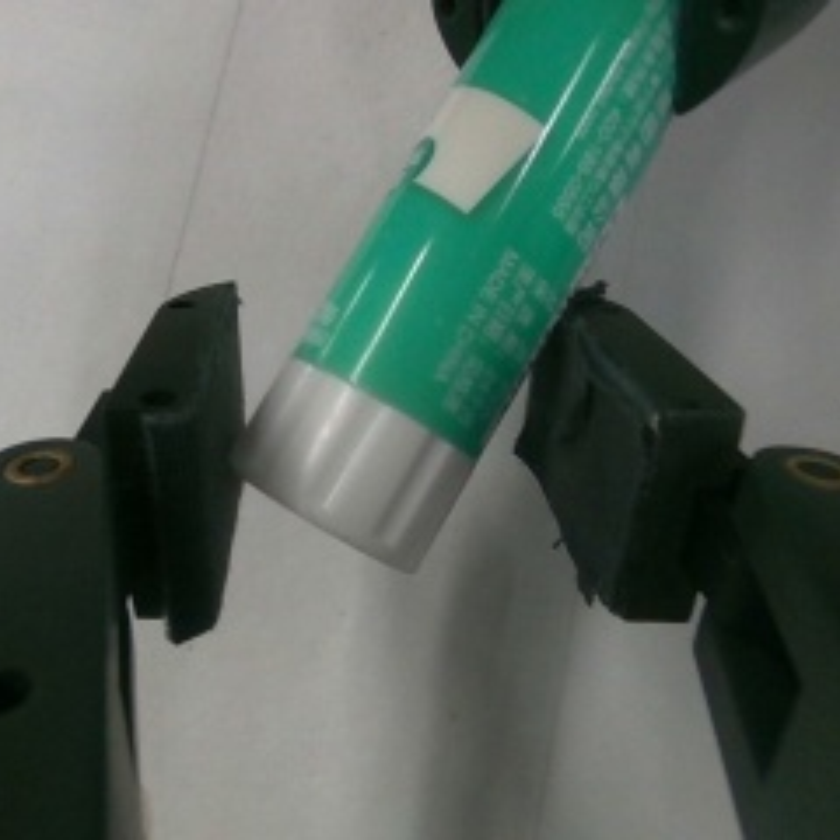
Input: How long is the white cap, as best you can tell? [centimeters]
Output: 2.4 cm
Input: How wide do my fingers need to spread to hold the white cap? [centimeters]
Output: 1.4 cm
